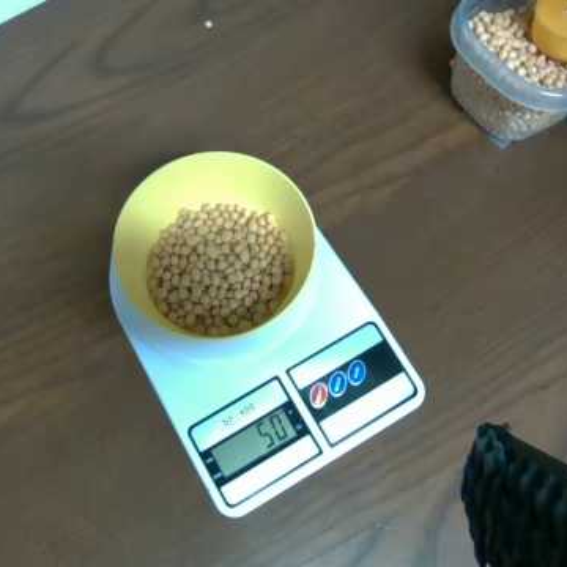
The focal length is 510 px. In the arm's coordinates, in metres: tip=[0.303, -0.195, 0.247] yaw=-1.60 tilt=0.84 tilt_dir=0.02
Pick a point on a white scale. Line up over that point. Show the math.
White scale: at (276, 408)
Going straight down, the gripper lands at: (246, 483)
Error right in the image: about 0.019 m
Error up in the image: about 0.045 m
Image right, in the arm's axes = (cos(yaw), sin(yaw)) = (cos(-1.60), sin(-1.60)) = (-0.029, -1.000)
Image up, in the arm's axes = (-sin(yaw), cos(yaw)) = (1.000, -0.029)
Move = error right * image right + error up * image up = 0.019 * (-0.029, -1.000) + 0.045 * (1.000, -0.029) = (0.044, -0.020) m
New position = tip + move = (0.303, -0.195) + (0.044, -0.020) = (0.347, -0.215) m
Distance to move = sqrt(0.044^2 + (-0.020)^2) = 0.048 m
Lined up already (within 0.02 m)? 0.048 >= 0.02, so no
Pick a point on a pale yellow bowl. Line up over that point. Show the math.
Pale yellow bowl: at (213, 178)
Going straight down, the gripper lands at: (246, 483)
Error right in the image: about -0.019 m
Error up in the image: about 0.185 m
Image right, in the arm's axes = (cos(yaw), sin(yaw)) = (cos(-1.60), sin(-1.60)) = (-0.029, -1.000)
Image up, in the arm's axes = (-sin(yaw), cos(yaw)) = (1.000, -0.029)
Move = error right * image right + error up * image up = -0.019 * (-0.029, -1.000) + 0.185 * (1.000, -0.029) = (0.186, 0.014) m
New position = tip + move = (0.303, -0.195) + (0.186, 0.014) = (0.489, -0.181) m
Distance to move = sqrt(0.186^2 + 0.014^2) = 0.187 m
Lined up already (within 0.02 m)? 0.187 >= 0.02, so no
